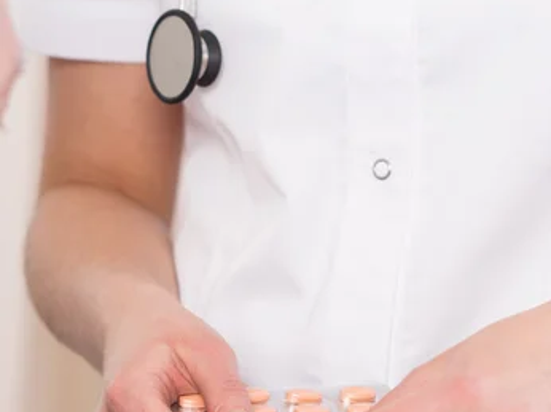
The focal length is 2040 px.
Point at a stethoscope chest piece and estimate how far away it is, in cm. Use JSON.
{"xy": [180, 56], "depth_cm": 112.1}
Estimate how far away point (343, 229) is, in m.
1.082
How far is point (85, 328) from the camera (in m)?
1.145
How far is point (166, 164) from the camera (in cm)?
124.4
